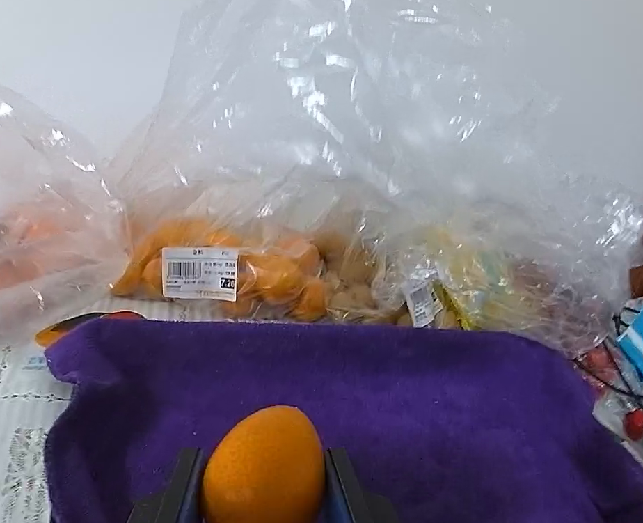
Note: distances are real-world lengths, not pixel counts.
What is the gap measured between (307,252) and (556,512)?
248 mm

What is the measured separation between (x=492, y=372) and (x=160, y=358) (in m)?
0.23

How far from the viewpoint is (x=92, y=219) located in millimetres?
180

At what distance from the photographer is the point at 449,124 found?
0.24 metres

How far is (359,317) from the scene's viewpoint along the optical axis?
0.30 meters

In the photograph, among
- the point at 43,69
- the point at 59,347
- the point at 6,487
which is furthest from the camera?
the point at 43,69

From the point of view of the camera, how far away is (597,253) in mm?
262

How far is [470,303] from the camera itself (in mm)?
305

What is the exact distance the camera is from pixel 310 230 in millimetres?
305

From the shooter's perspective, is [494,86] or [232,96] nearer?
[232,96]

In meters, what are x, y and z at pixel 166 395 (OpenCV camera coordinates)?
(-0.085, 0.072, 0.216)

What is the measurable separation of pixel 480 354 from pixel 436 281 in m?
0.06

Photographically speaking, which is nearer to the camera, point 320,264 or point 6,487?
point 6,487

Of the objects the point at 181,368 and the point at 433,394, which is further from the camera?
the point at 433,394

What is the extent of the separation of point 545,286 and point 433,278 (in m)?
0.09

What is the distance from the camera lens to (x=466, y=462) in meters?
0.23

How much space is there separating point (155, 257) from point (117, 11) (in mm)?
218

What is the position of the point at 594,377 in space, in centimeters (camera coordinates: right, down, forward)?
(24.6, 8.6, 31.4)

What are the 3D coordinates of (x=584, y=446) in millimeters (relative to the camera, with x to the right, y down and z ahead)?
(189, 114, 237)

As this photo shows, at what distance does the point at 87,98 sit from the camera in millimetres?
315

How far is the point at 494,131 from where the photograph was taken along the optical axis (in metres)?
0.26

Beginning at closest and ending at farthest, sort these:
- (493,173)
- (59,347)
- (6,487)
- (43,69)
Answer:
(6,487) < (59,347) < (493,173) < (43,69)

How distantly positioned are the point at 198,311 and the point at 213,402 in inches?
3.45
